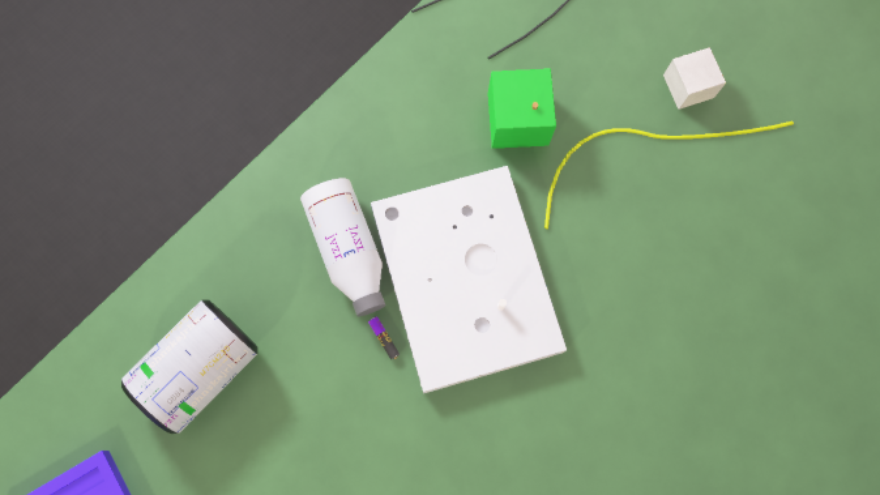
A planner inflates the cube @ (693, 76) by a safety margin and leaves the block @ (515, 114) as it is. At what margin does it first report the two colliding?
132 mm.
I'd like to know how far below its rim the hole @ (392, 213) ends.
10 mm.
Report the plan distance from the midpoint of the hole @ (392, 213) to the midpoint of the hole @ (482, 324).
144 mm.
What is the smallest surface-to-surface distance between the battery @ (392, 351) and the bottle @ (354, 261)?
5 mm.
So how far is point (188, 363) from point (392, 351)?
194 mm.
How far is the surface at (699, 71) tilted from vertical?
90 degrees.
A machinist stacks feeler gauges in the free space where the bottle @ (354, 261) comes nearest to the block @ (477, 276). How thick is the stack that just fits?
6 mm.
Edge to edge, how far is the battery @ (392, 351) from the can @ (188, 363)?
110 mm.
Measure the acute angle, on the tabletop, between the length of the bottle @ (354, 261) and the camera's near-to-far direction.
26 degrees.
